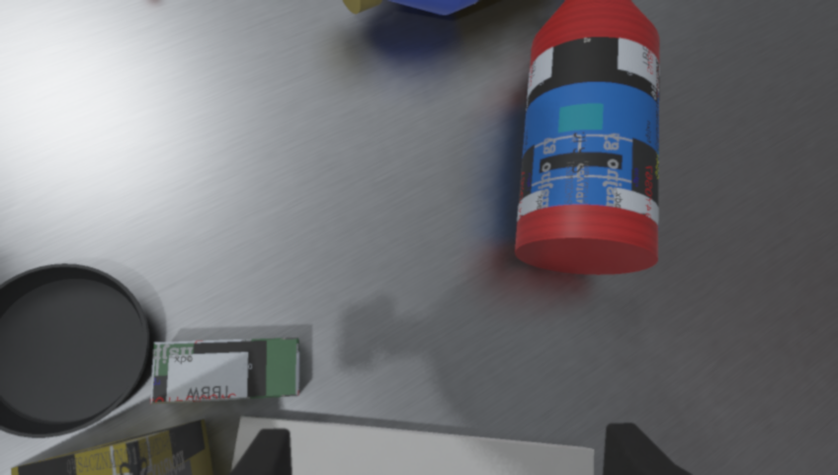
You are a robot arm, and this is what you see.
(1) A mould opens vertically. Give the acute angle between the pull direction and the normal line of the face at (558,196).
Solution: About 47°
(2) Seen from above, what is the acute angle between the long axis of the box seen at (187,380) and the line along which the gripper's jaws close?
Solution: About 2°
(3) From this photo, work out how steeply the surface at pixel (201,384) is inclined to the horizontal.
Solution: About 0°
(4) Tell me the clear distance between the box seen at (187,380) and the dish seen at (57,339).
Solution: About 0.004 m
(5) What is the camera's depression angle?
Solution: About 72°
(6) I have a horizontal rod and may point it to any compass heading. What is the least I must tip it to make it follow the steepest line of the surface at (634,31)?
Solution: About 9°
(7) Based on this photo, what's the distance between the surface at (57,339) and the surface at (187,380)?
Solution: About 0.064 m
